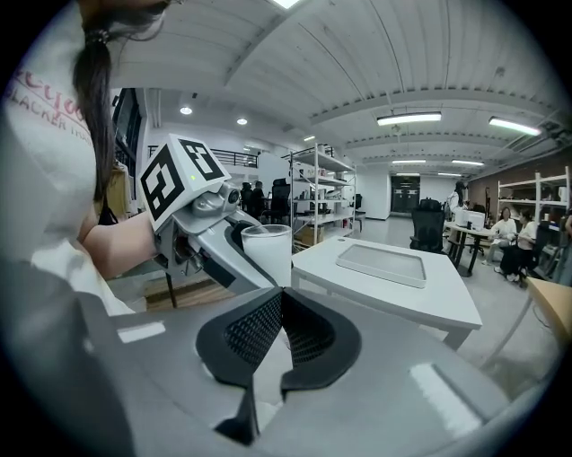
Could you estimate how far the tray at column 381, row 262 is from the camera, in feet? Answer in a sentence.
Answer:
In camera coordinates, the tray at column 381, row 262 has a depth of 1.6 ft.
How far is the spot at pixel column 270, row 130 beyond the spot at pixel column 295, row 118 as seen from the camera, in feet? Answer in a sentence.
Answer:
Along the optical axis, the spot at pixel column 270, row 130 is offset behind the spot at pixel column 295, row 118 by 13.3 ft.
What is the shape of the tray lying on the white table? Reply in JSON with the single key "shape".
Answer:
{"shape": "rectangular"}
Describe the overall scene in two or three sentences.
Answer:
A wide-angle view shows a bright, open workspace with a white ceiling, strip lights, shelves and desks. On the left, a person in a white top stands close by, next to a gripper device with a patterned cube on it and a pale cup. A white table with a shallow tray stands in the middle, and several people are sitting in the background.
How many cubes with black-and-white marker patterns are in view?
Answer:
Just one
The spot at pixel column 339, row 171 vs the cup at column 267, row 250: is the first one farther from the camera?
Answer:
Yes
